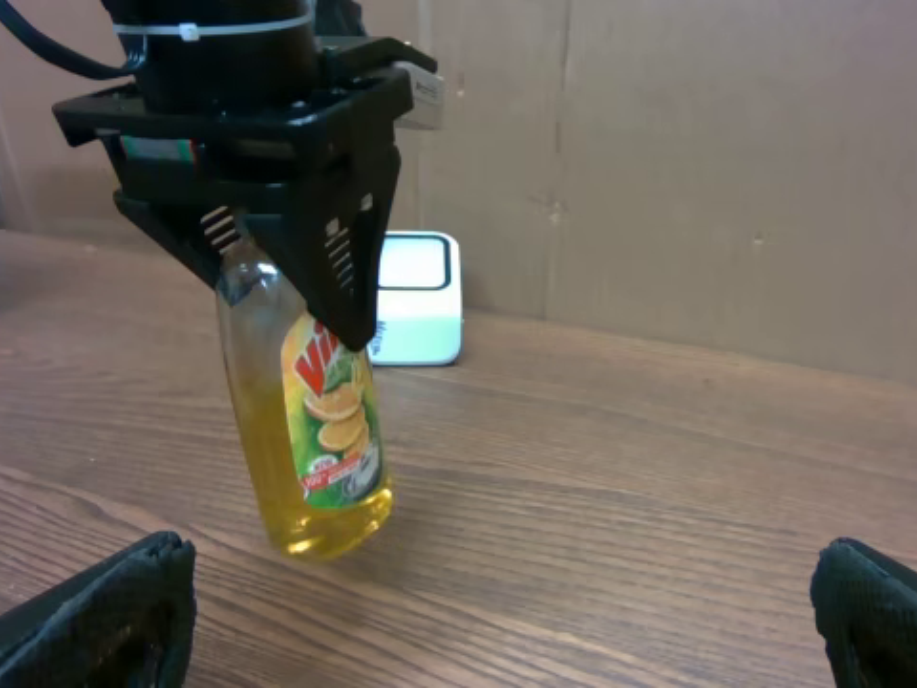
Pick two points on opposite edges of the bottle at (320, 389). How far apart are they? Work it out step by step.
Actual size ≈ 5.4 cm
Opposite edges: (235, 408), (372, 378)
Size in the image = √((372 − 235)² + (408 − 378)²) = 140 px
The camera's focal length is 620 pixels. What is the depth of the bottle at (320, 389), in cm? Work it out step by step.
Distance = focal length × actual size ÷ size in the image = 620 × 5.4 ÷ 140 = 23.9 cm
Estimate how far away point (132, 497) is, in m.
0.375
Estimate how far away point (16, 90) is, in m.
0.765
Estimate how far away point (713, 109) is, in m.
0.536
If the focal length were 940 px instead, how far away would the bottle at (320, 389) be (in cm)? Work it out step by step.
Distance = focal length × actual size ÷ size in the image = 940 × 5.4 ÷ 140 = 36.3 cm
